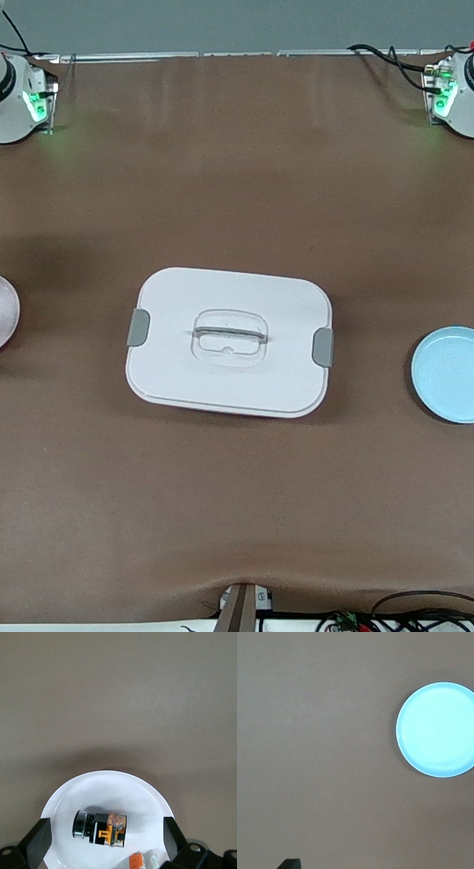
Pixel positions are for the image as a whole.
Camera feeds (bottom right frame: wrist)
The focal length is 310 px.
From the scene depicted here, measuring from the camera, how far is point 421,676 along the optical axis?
1.963 feet

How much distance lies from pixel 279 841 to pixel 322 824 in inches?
3.81

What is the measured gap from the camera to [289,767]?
65.3 centimetres

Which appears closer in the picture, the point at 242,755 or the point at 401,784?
the point at 401,784

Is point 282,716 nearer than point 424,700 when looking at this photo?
No

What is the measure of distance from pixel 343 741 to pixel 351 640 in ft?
0.65

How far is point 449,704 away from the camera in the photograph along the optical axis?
58.7 centimetres

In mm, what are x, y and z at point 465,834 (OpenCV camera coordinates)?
(228, 174, 601)

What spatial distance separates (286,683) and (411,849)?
0.42 m

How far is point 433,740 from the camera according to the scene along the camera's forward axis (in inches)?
23.48

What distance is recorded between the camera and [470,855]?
0.60m

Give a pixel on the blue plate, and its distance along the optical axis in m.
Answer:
[444, 729], 0.591 m

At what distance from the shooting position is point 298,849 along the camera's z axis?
0.66 meters

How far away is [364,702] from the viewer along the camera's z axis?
62.0 centimetres

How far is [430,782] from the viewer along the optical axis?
23.90 inches

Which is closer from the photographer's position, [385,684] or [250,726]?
[385,684]

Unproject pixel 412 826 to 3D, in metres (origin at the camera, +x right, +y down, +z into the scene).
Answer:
(0.117, 0.157, 0.618)

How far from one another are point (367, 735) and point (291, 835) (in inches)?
10.32
